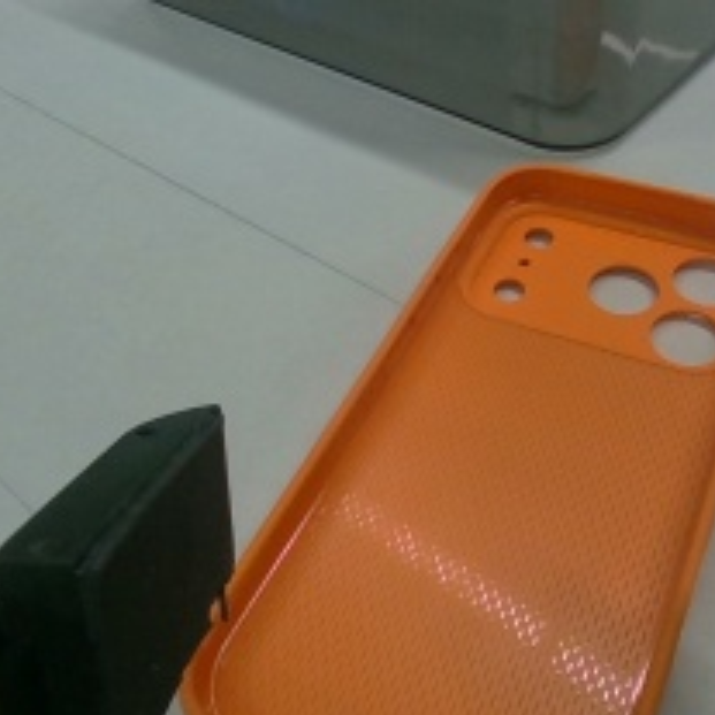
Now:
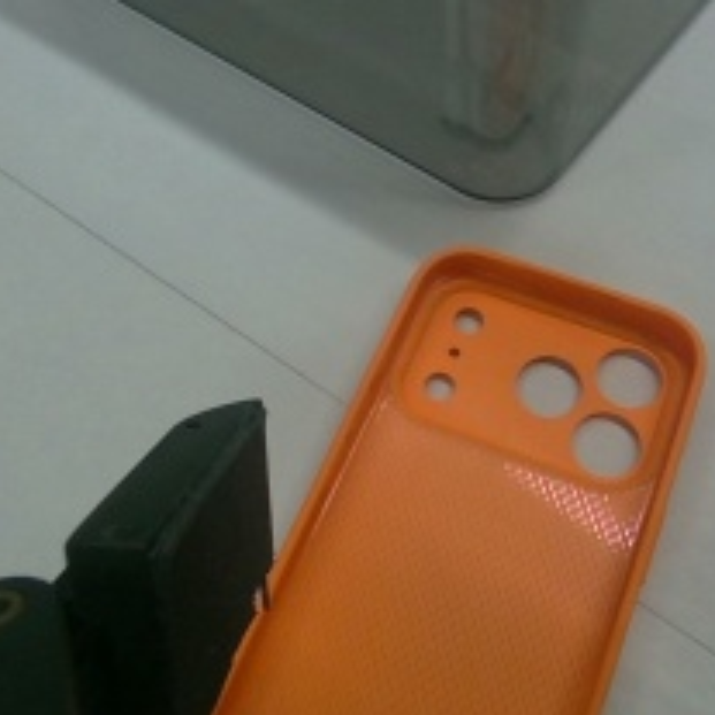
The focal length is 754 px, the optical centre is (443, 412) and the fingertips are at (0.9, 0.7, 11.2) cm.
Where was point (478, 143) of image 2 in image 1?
[546, 108]
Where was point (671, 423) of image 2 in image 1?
out of view
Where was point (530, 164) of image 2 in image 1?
[599, 120]
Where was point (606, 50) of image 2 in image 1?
[670, 37]
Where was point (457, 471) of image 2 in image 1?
[526, 360]
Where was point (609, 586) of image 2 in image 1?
[692, 467]
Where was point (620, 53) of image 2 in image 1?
[684, 39]
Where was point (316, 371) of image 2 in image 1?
[380, 282]
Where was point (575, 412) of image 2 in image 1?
[652, 311]
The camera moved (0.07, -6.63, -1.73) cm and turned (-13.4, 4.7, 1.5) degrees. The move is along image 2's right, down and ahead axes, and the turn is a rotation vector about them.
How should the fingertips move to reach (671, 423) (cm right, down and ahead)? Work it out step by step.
Same point in image 1: out of view, so can't triangulate
Depth by eye ≈ 18.6 cm
Right of the camera = (x - centre x) * depth / focal length = (671 - 443) * 18.6 / 754 = 5.6 cm
Down from the camera = (y - centre y) * depth / focal length = (423 - 412) * 18.6 / 754 = 0.3 cm
From the fingertips = (right, down, depth) - fingertips = (5.6, 0.3, 18.6) - (0.9, 0.7, 11.2) = (4.7, -0.4, 7.4) cm
Is that point where the fingertips would close? no
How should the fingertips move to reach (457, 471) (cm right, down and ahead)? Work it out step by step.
Same point in image 1: (526, 360)
Lens distortion: small
Without the rotation = (526, 360) rotated by (13.4, -4.7, -1.5) degrees = (462, 176)
Disparity in y = 176 - 471 = -295 px
Pixels from centre = 176 - 412 = -236 px
Depth = (focal length * move down - pixels from centre * move ahead) / disparity = (754 * (-6.63) - (-236) * (-1.73)) / (-295) = (-4999.02 - 408.28) / (-295) = -5407.3 / (-295) = 18.3 cm
Right of the camera = (x - centre x) * depth / focal length = (457 - 443) * 18.3 / 754 = 0.3 cm
Down from the camera = (y - centre y) * depth / focal length = (471 - 412) * 18.3 / 754 = 1.4 cm
From the fingertips = (right, down, depth) - fingertips = (0.3, 1.4, 18.3) - (0.9, 0.7, 11.2) = (-0.6, 0.7, 7.1) cm
Is that point where the fingertips would close? no
